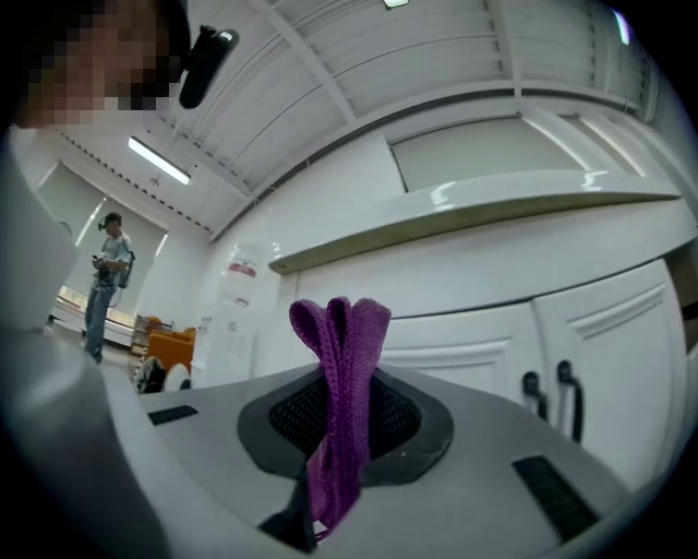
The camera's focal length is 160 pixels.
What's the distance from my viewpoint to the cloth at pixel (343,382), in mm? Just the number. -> 82
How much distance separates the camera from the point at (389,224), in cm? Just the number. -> 17.3
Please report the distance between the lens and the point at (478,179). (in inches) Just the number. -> 5.6
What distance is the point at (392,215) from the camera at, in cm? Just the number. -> 17.5
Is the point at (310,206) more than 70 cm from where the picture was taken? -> yes
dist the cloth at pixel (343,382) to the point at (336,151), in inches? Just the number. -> 85.7
